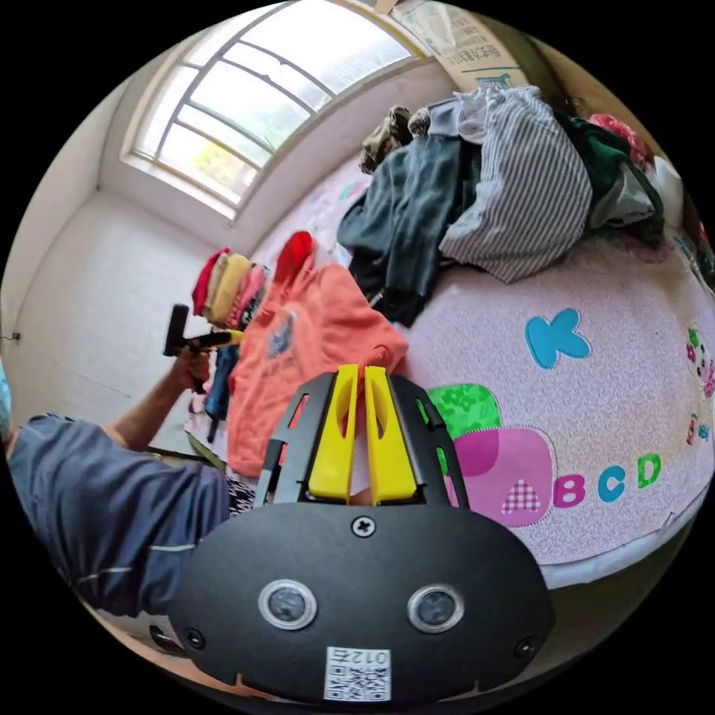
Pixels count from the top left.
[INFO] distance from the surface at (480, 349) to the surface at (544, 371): 11.4 cm
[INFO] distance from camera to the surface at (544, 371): 23.9 cm
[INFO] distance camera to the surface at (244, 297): 114.1 cm
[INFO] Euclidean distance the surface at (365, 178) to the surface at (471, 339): 118.9 cm
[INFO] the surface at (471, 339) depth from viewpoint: 33.5 cm
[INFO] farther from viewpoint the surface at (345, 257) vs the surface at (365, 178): the surface at (365, 178)
